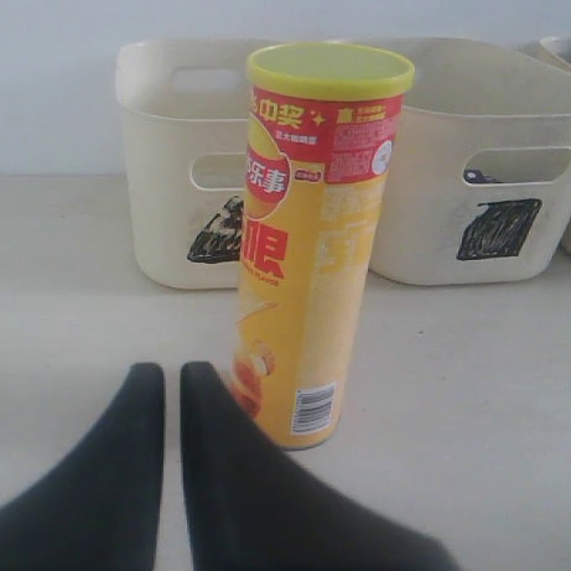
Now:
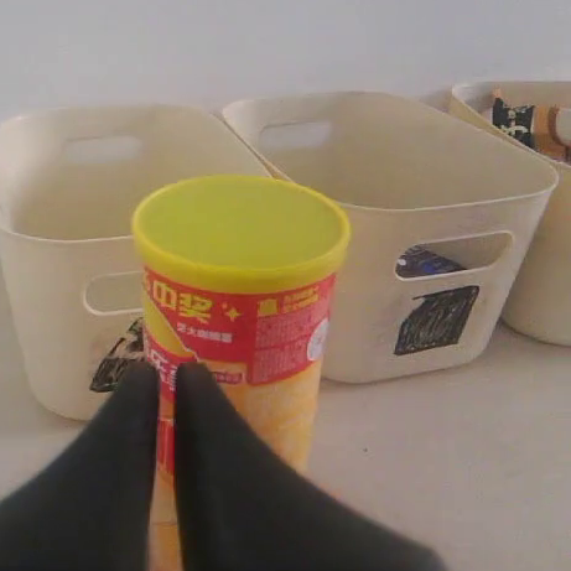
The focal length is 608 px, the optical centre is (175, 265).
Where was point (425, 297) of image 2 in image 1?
[489, 205]
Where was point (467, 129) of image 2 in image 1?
[548, 68]
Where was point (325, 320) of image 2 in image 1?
[389, 142]
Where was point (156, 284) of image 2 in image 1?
[262, 102]
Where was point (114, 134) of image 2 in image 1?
[218, 64]
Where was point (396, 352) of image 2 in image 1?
[459, 257]
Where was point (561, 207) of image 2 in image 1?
out of view
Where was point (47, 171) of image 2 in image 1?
[157, 94]
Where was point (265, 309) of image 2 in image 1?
[343, 116]
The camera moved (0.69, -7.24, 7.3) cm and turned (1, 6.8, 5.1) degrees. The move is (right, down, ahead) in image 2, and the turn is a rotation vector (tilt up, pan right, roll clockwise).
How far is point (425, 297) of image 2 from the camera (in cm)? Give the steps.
Match in image 1: (489, 205)
Lens distortion: small
Without the rotation = (489, 205) rotated by (-1, -6.8, -5.1) degrees = (396, 195)
Disparity in y = 195 - 297 = -102 px
Pixels from centre = 195 - 265 = -70 px
Depth = (focal length * move down - pixels from centre * move ahead) / disparity = (608 * (-7.24) - (-70) * 7.3) / (-102) = (-4401.92 - (-511)) / (-102) = -3890.92 / (-102) = 38.1 cm
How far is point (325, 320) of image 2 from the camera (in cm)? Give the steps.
Match in image 1: (389, 142)
Lens distortion: small
Without the rotation = (389, 142) rotated by (-1, -6.8, -5.1) degrees = (300, 142)
Disparity in y = 142 - 320 = -178 px
Pixels from centre = 142 - 265 = -123 px
Depth = (focal length * move down - pixels from centre * move ahead) / disparity = (608 * (-7.24) - (-123) * 7.3) / (-178) = (-4401.92 - (-897.9)) / (-178) = -3504.02 / (-178) = 19.7 cm
